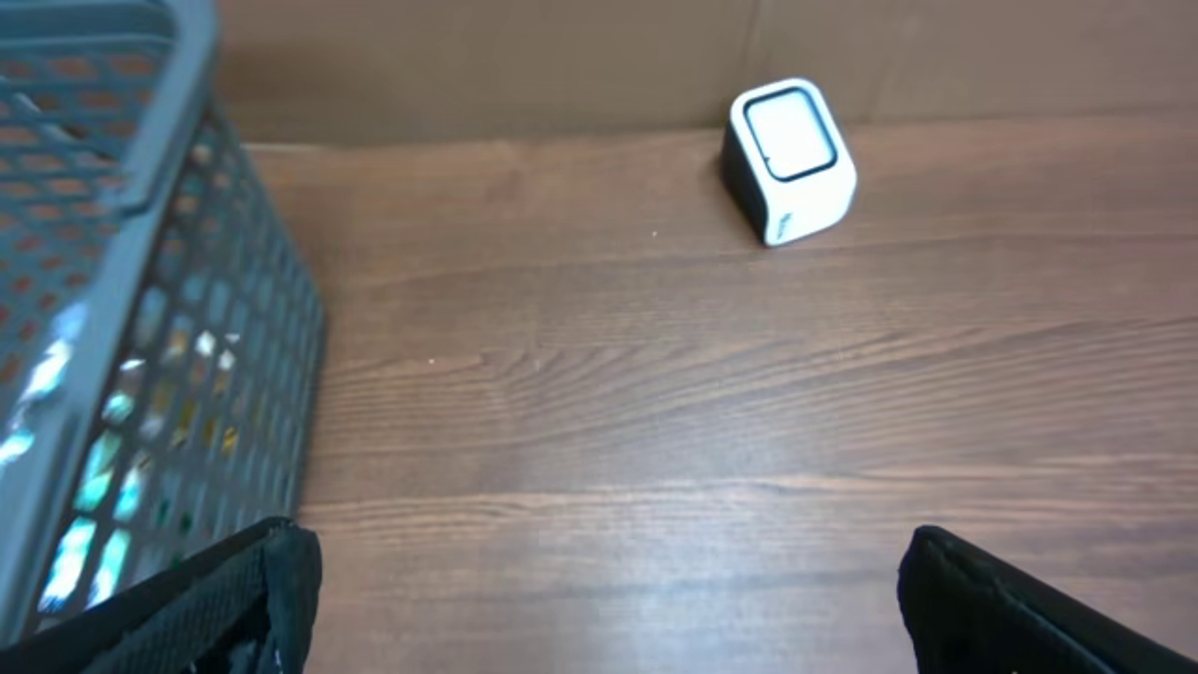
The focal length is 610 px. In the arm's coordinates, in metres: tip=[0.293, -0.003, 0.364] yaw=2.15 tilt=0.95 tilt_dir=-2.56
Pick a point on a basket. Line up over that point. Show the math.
Basket: at (163, 315)
Going straight down, the gripper lands at: (593, 638)
Gap right in the picture ≈ -0.203 m
Gap up in the picture ≈ 0.124 m
Picture right, in the arm's axes = (cos(yaw), sin(yaw)) = (cos(2.15), sin(2.15)) = (-0.547, 0.837)
Picture up, in the arm's axes = (-sin(yaw), cos(yaw)) = (-0.837, -0.547)
Move = gap right × picture right + gap up × picture up = -0.203 × (-0.547, 0.837) + 0.124 × (-0.837, -0.547) = (0.007, -0.238) m
Goal = tip + move = (0.293, -0.003) + (0.007, -0.238) = (0.300, -0.241) m
Length of the move = √(0.007² + (-0.238)²) = 0.238 m
Lined up to begin with (within 0.02 m)? 0.238 ≥ 0.02, so no
